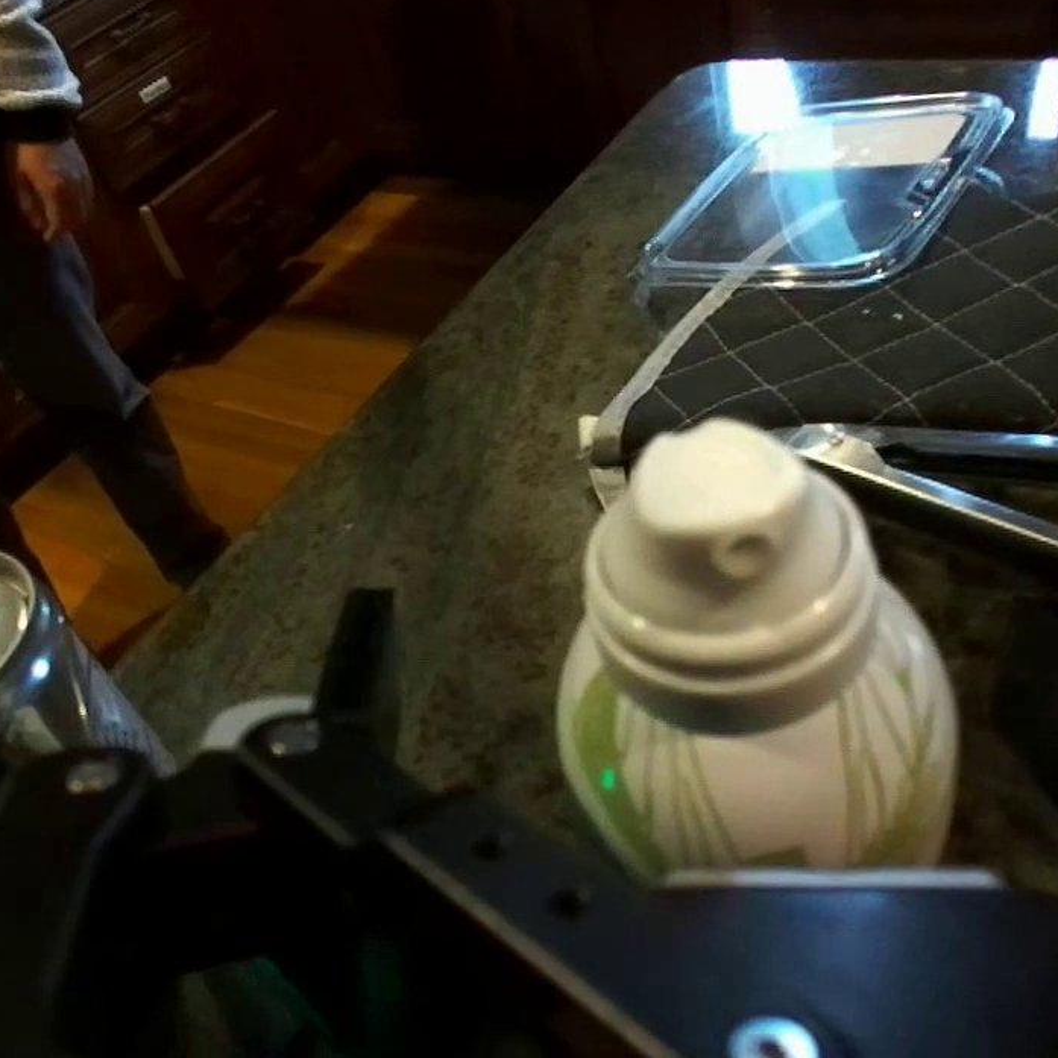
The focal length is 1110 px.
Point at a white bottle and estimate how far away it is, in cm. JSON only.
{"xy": [758, 706], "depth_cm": 12.6}
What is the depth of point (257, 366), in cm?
219.3
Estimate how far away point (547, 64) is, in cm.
219.4
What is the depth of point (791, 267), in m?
0.468
